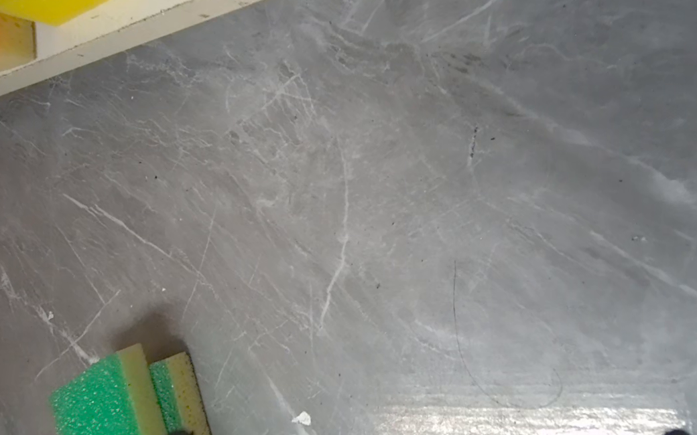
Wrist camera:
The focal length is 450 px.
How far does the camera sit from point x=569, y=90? 172 millimeters.
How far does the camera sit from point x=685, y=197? 150 millimeters.
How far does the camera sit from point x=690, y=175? 148 millimeters.
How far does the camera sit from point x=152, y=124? 323 millimeters.
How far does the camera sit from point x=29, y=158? 411 millimeters.
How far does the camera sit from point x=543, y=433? 187 millimeters.
